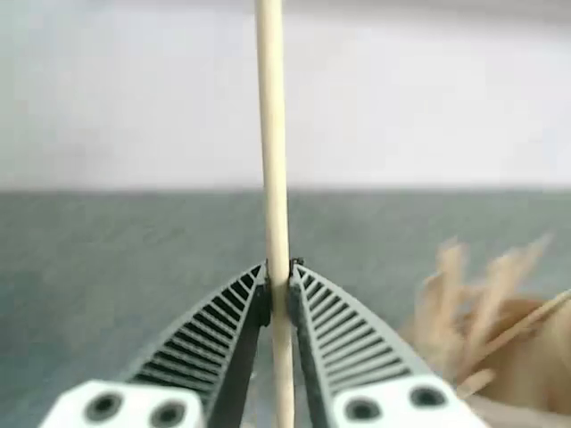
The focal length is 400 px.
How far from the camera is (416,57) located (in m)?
0.401

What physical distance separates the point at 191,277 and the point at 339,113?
0.770 ft

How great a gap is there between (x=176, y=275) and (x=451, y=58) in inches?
13.79

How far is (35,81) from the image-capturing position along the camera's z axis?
36.6 centimetres

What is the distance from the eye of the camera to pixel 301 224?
0.465 metres

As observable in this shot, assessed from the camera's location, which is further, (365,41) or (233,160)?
(233,160)

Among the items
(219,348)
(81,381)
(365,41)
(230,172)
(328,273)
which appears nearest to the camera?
(219,348)

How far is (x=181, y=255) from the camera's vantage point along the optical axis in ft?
1.370

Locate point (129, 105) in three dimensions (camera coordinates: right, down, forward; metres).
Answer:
(-0.153, -0.106, 0.398)

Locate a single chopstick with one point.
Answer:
(270, 107)

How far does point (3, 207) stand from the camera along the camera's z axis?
0.429m

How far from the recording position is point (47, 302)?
365 millimetres

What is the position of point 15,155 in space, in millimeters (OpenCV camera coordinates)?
(-281, -60, 421)

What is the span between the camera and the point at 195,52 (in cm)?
36.6

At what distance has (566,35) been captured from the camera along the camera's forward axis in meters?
0.400

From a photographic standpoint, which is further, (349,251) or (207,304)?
(349,251)

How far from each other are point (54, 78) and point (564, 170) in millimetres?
636

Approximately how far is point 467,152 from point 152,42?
0.391 meters
